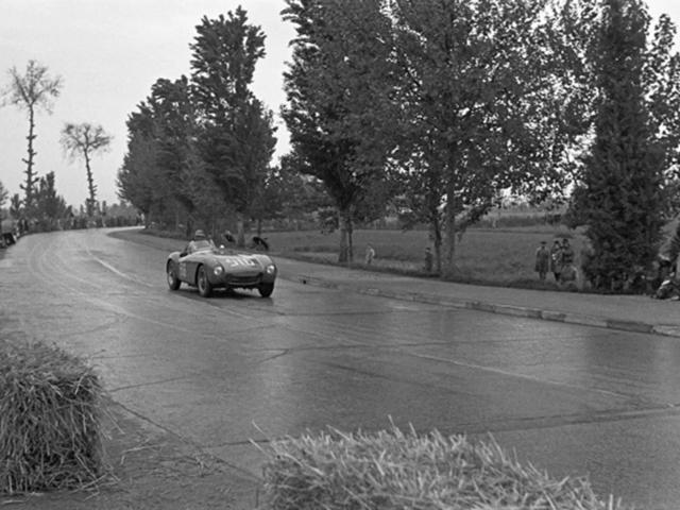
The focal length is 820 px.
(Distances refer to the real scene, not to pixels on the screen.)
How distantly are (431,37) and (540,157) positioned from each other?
4531mm

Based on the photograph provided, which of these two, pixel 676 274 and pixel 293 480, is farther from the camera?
pixel 676 274

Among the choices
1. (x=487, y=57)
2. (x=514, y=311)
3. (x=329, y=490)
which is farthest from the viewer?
(x=487, y=57)

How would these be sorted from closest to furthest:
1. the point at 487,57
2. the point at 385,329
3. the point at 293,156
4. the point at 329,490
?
the point at 329,490 < the point at 385,329 < the point at 487,57 < the point at 293,156

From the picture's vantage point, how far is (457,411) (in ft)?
24.1

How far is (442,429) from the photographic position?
6.61 meters

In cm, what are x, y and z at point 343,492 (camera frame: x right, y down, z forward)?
(1, 71, 244)

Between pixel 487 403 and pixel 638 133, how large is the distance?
45.0 feet

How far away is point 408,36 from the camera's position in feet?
73.9

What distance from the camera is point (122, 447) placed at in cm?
598

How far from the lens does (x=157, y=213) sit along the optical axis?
71.4m

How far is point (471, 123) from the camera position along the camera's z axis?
22.7 meters

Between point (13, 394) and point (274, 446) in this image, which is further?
point (13, 394)

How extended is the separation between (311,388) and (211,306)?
8.82 m

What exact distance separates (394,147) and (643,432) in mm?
17536

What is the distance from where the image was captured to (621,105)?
767 inches

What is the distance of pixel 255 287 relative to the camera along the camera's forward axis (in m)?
19.2

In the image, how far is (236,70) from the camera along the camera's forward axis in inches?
1825

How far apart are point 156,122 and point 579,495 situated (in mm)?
70659

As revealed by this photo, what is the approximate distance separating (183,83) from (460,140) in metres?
43.1

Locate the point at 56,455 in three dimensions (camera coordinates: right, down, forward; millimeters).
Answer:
(-1675, 1185, 4836)

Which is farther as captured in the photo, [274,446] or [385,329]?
[385,329]

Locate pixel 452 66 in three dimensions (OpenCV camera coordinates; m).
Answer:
(3.00, -5.05, 21.89)
